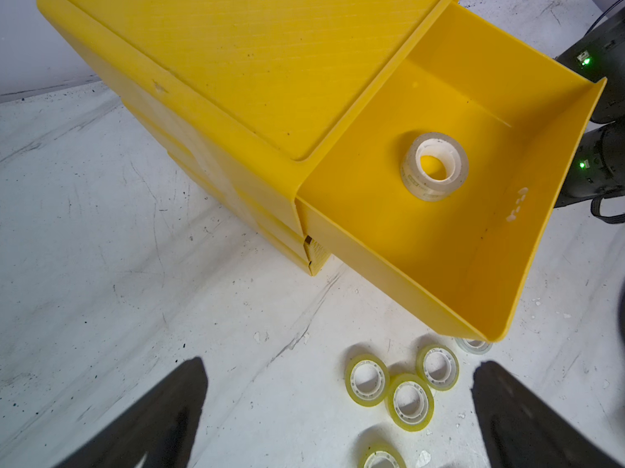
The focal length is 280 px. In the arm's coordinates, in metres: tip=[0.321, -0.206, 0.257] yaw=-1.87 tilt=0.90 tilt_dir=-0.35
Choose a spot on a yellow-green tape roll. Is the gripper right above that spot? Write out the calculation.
Yellow-green tape roll: pixel (409, 402)
Where the gripper would land: (331, 362)
Offset right in the picture ≈ 0.084 m
Offset up in the picture ≈ -0.037 m
Picture right, in the arm's axes = (cos(yaw), sin(yaw)) = (cos(-1.87), sin(-1.87)) = (-0.295, -0.956)
Picture up, in the arm's axes = (-sin(yaw), cos(yaw)) = (0.956, -0.295)
Move = offset right × picture right + offset up × picture up = 0.084 × (-0.295, -0.956) + (-0.037) × (0.956, -0.295) = (-0.060, -0.069) m
New position = tip + move = (0.321, -0.206) + (-0.060, -0.069) = (0.261, -0.275) m
Length of the move = √((-0.060)² + (-0.069)²) = 0.091 m
Lined up (within 0.02 m)? 0.091 ≥ 0.02, so no
